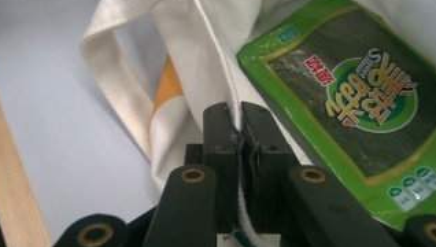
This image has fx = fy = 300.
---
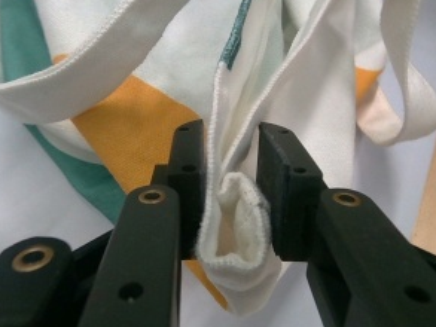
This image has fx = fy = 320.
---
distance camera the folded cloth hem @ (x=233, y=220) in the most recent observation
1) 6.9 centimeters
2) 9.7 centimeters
2) 9.7 centimeters

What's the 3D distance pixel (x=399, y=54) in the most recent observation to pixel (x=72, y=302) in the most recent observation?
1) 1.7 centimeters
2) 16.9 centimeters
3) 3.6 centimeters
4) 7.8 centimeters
2) 16.9 centimeters

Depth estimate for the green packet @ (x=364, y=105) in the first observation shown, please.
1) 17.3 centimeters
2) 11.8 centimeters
1) 17.3 centimeters

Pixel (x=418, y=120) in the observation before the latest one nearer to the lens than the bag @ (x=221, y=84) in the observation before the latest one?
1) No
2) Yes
1) No

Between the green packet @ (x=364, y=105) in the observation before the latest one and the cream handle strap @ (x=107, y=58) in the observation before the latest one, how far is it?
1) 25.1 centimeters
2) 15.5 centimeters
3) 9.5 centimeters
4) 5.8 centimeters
2) 15.5 centimeters

